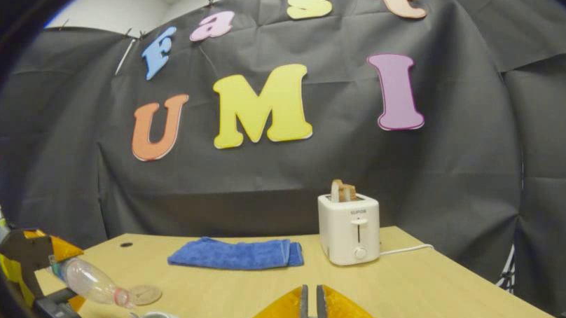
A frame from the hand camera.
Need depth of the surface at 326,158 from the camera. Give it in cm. 74.4 cm
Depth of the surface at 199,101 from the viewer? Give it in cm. 91.6 cm
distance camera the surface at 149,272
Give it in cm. 48.0 cm
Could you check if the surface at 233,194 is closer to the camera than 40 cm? No
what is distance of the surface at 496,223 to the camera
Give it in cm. 49.0 cm
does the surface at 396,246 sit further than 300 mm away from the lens Yes
